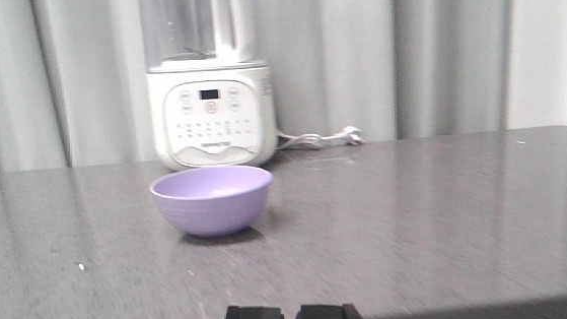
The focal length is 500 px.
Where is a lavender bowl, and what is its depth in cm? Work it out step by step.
Position in the image: (205, 201)
Edges: (159, 206), (266, 196)
Size in pixels = sqrt((266 - 159)**2 + (206 - 196)**2) = 107 px
Real size ~ 11.4 cm
Distance = focal length * real size / size in pixels = 500 * 11.4 / 107 = 53.3 cm
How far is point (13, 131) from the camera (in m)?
0.95
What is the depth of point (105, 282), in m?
0.47
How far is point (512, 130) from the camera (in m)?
1.02
